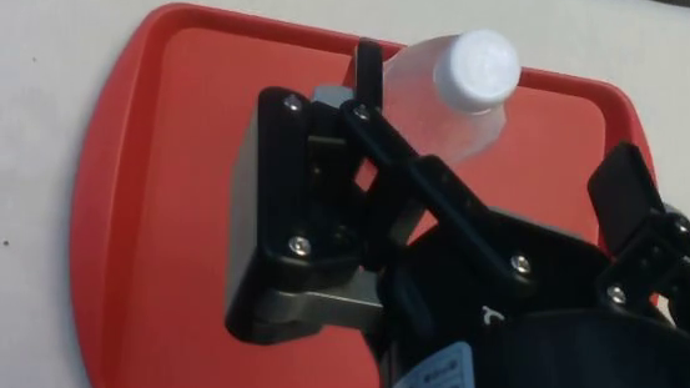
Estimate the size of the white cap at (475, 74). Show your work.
Real size ~ 3.5 cm
Edge pixels: (451, 105), (505, 38)
Size in the image = sqrt((505 - 451)**2 + (105 - 38)**2) = 86 px
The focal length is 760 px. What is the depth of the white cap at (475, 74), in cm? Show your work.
Depth = focal length * real size / size in the image = 760 * 3.5 / 86 = 30.9 cm
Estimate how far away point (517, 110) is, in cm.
55.9
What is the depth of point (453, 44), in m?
0.310
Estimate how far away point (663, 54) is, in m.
0.597
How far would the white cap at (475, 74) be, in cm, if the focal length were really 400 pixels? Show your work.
Depth = focal length * real size / size in the image = 400 * 3.5 / 86 = 16.3 cm
